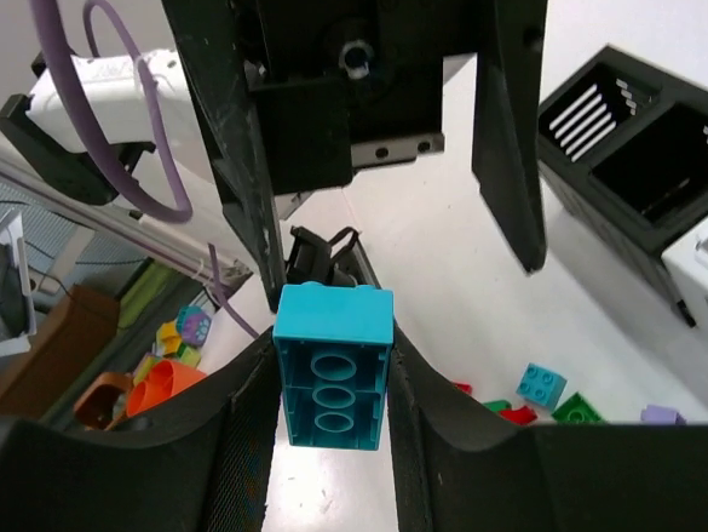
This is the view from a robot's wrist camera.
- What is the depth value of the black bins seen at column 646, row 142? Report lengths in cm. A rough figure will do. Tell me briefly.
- 36 cm, roughly.
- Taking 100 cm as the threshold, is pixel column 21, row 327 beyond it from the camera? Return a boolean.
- false
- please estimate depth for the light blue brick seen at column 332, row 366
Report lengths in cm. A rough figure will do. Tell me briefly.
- I'd say 14 cm.
